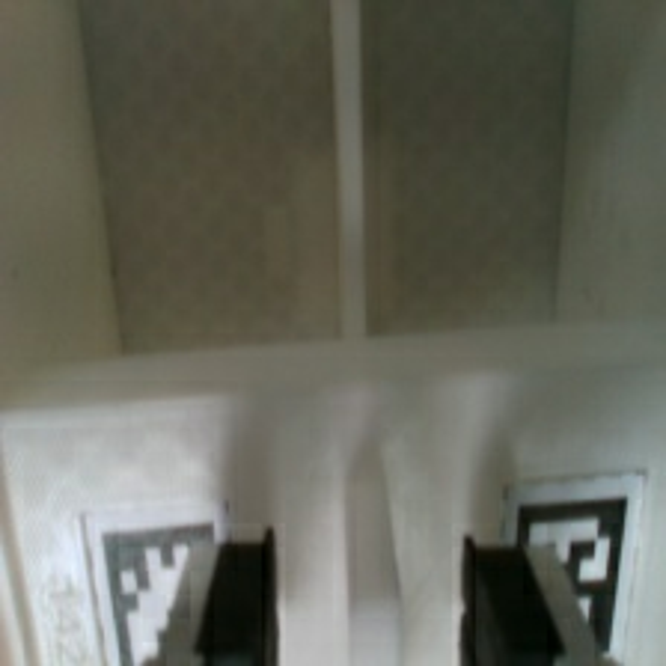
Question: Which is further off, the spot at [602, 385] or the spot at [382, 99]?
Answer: the spot at [382, 99]

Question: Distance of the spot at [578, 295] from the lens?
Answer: approx. 0.129 m

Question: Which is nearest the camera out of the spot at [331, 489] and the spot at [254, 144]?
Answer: the spot at [331, 489]

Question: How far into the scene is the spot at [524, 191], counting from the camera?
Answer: approx. 0.129 m

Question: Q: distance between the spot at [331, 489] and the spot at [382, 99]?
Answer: approx. 0.068 m

